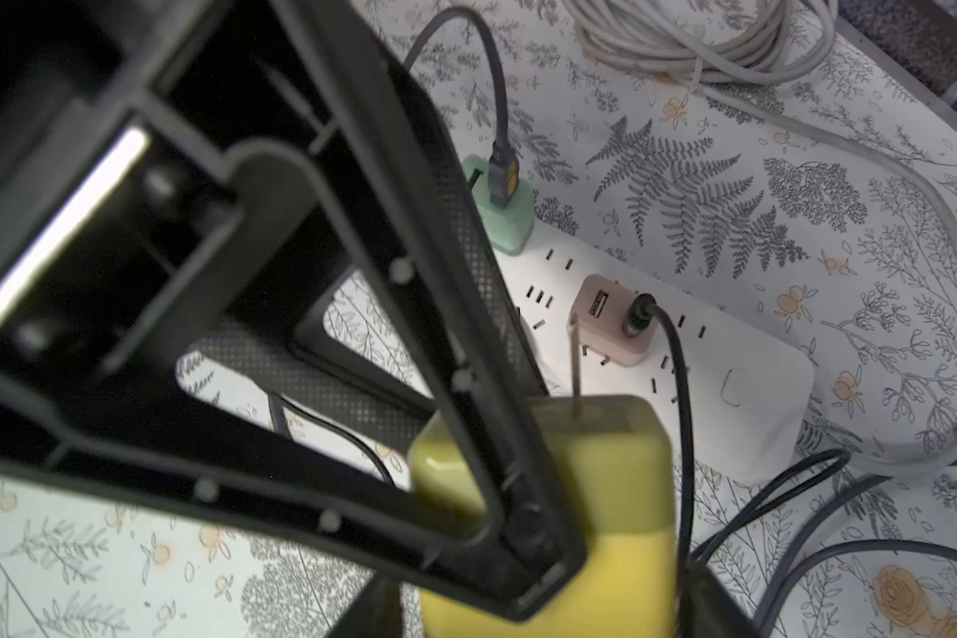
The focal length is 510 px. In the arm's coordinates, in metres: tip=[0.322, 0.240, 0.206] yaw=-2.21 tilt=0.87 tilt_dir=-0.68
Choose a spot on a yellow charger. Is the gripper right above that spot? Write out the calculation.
Yellow charger: pixel (604, 475)
Spot straight below the gripper: (537, 593)
Gap right in the picture ≈ 0.008 m
Gap up in the picture ≈ 0.017 m
Picture right, in the arm's axes = (cos(yaw), sin(yaw)) = (cos(-2.21), sin(-2.21)) = (-0.597, -0.803)
Picture up, in the arm's axes = (-sin(yaw), cos(yaw)) = (0.803, -0.597)
Move = gap right · picture right + gap up · picture up = 0.008 · (-0.597, -0.803) + 0.017 · (0.803, -0.597) = (0.009, -0.017) m
New position = tip + move = (0.322, 0.240) + (0.009, -0.017) = (0.331, 0.223) m
Length of the move = √(0.009² + (-0.017)²) = 0.019 m
Lined up (within 0.02 m)? 0.019 < 0.02, so yes
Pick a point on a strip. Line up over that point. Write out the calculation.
Strip: pixel (736, 357)
Spot straight below the gripper: (537, 593)
Gap right in the picture ≈ 0.119 m
Gap up in the picture ≈ 0.097 m
Picture right, in the arm's axes = (cos(yaw), sin(yaw)) = (cos(-2.21), sin(-2.21)) = (-0.597, -0.803)
Picture up, in the arm's axes = (-sin(yaw), cos(yaw)) = (0.803, -0.597)
Move = gap right · picture right + gap up · picture up = 0.119 · (-0.597, -0.803) + 0.097 · (0.803, -0.597) = (0.007, -0.153) m
New position = tip + move = (0.322, 0.240) + (0.007, -0.153) = (0.329, 0.087) m
Length of the move = √(0.007² + (-0.153)²) = 0.153 m
Lined up already (within 0.02 m)? 0.153 ≥ 0.02, so no
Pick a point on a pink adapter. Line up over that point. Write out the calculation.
Pink adapter: pixel (610, 325)
Spot straight below the gripper: (537, 593)
Gap right in the picture ≈ 0.040 m
Gap up in the picture ≈ 0.096 m
Picture right, in the arm's axes = (cos(yaw), sin(yaw)) = (cos(-2.21), sin(-2.21)) = (-0.597, -0.803)
Picture up, in the arm's axes = (-sin(yaw), cos(yaw)) = (0.803, -0.597)
Move = gap right · picture right + gap up · picture up = 0.040 · (-0.597, -0.803) + 0.096 · (0.803, -0.597) = (0.053, -0.089) m
New position = tip + move = (0.322, 0.240) + (0.053, -0.089) = (0.375, 0.151) m
Length of the move = √(0.053² + (-0.089)²) = 0.104 m
Lined up already (within 0.02 m)? 0.104 ≥ 0.02, so no
